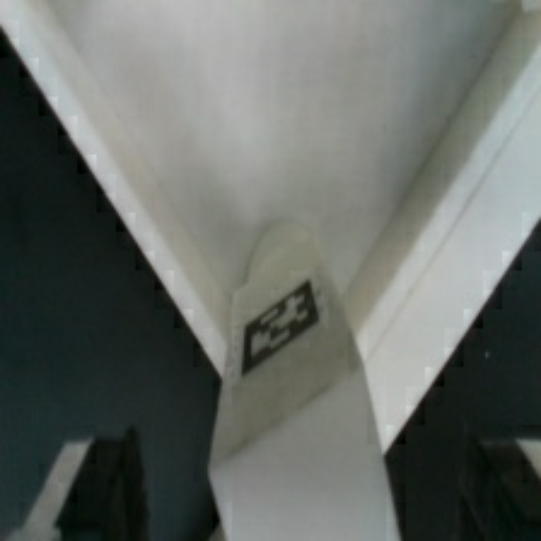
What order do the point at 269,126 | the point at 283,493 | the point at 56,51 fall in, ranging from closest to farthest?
the point at 283,493
the point at 56,51
the point at 269,126

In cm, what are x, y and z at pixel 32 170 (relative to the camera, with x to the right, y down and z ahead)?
(-9.7, -2.2, 15.4)

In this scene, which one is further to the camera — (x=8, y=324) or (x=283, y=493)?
(x=8, y=324)

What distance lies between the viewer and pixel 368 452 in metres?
0.07

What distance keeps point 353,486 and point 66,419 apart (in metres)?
0.14

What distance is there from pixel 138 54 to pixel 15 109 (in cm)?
5.1

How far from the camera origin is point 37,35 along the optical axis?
12.3 centimetres

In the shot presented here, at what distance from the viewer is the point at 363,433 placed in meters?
0.07

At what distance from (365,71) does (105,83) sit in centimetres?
10.1

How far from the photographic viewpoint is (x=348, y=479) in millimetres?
73

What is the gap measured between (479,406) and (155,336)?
0.483ft

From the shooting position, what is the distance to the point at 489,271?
0.14 metres

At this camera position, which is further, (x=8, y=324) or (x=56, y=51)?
(x=8, y=324)

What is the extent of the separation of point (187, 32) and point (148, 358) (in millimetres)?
79

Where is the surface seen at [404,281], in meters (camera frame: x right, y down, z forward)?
(0.047, 0.003, 0.137)

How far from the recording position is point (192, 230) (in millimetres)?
157

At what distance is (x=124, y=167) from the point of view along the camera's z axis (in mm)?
131

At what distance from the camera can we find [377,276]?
14.7 centimetres

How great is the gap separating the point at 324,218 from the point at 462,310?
0.181 ft

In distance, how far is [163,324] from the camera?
165 mm

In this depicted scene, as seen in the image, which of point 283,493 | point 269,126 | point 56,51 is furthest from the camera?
point 269,126

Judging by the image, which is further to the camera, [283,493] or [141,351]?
[141,351]

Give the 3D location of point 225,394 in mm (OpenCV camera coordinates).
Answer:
(-11, 17, 89)
